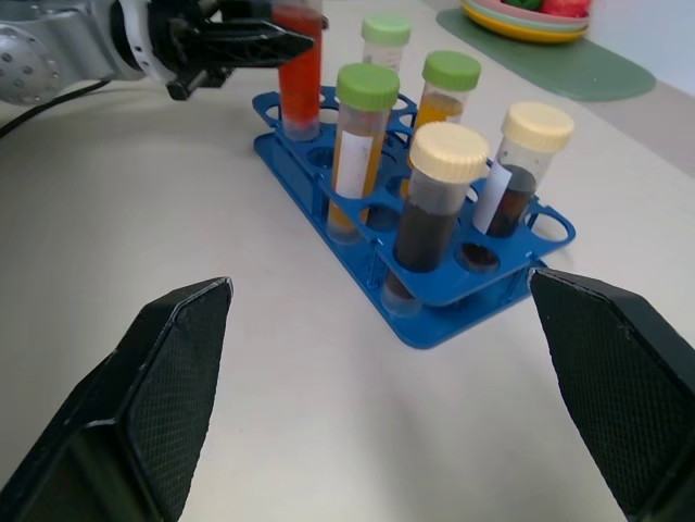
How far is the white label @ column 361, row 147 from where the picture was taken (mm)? Around 247 millimeters.
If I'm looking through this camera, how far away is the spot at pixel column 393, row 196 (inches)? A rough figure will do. Around 11 inches.
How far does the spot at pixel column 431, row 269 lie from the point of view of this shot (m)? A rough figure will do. Around 0.23 meters.
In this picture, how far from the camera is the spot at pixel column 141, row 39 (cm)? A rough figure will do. Around 26 centimeters.
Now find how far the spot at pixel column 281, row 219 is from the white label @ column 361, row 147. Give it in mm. Around 101 millimeters.
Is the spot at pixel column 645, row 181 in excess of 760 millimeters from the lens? No.
